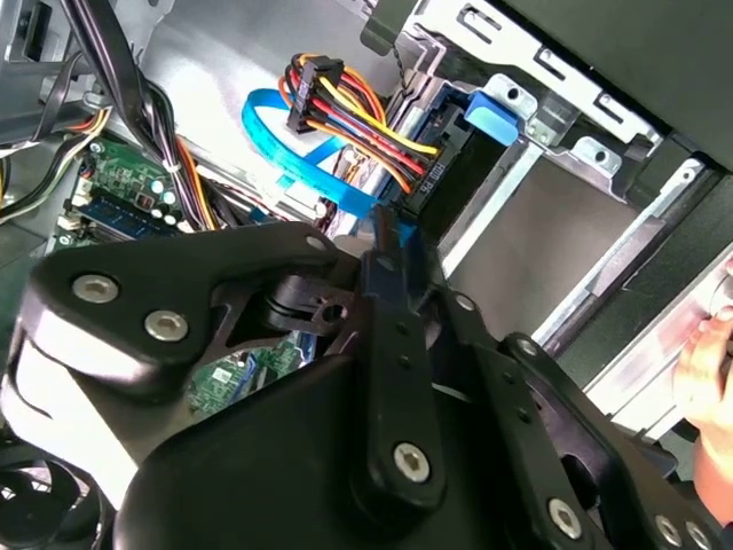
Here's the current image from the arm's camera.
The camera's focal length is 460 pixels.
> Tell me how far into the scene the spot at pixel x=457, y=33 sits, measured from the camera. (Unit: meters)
0.120m.
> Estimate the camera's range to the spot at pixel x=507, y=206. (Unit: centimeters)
28.7cm.
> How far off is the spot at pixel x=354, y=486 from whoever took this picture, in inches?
2.6in.
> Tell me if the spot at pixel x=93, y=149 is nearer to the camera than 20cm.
Nope.
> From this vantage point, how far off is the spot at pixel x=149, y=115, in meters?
0.213m.
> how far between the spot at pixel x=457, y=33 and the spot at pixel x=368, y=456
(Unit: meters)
0.109m.
